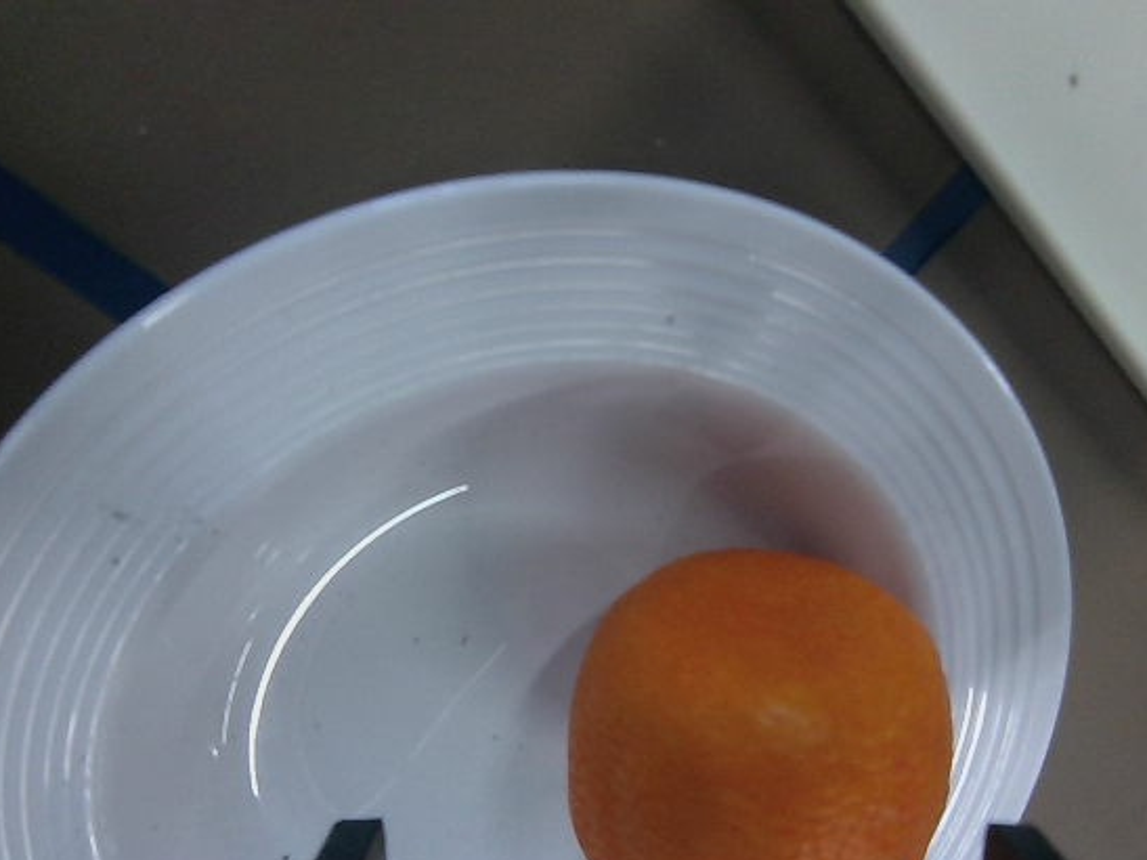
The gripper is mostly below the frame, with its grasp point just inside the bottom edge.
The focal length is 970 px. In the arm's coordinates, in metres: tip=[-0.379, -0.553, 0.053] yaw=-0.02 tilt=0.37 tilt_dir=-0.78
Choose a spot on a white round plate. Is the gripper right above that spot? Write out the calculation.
White round plate: pixel (273, 582)
Where the gripper would land: (662, 833)
Offset right in the image ≈ -0.059 m
Offset up in the image ≈ 0.040 m
Image right, in the arm's axes = (cos(yaw), sin(yaw)) = (cos(-0.02), sin(-0.02)) = (1.000, -0.020)
Image up, in the arm's axes = (-sin(yaw), cos(yaw)) = (0.020, 1.000)
Move = offset right · image right + offset up · image up = -0.059 · (1.000, -0.020) + 0.040 · (0.020, 1.000) = (-0.058, 0.041) m
New position = tip + move = (-0.379, -0.553) + (-0.058, 0.041) = (-0.437, -0.512) m
Distance to move = √((-0.058)² + 0.041²) = 0.071 m
Lined up (within 0.02 m)? 0.071 ≥ 0.02, so no
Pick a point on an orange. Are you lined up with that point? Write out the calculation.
Orange: pixel (764, 714)
Where the gripper would land: (662, 833)
Offset right in the image ≈ 0.018 m
Offset up in the image ≈ 0.020 m
Image right, in the arm's axes = (cos(yaw), sin(yaw)) = (cos(-0.02), sin(-0.02)) = (1.000, -0.020)
Image up, in the arm's axes = (-sin(yaw), cos(yaw)) = (0.020, 1.000)
Move = offset right · image right + offset up · image up = 0.018 · (1.000, -0.020) + 0.020 · (0.020, 1.000) = (0.018, 0.020) m
New position = tip + move = (-0.379, -0.553) + (0.018, 0.020) = (-0.361, -0.533) m
Distance to move = √(0.018² + 0.020²) = 0.027 m
Lined up (within 0.02 m)? 0.027 ≥ 0.02, so no
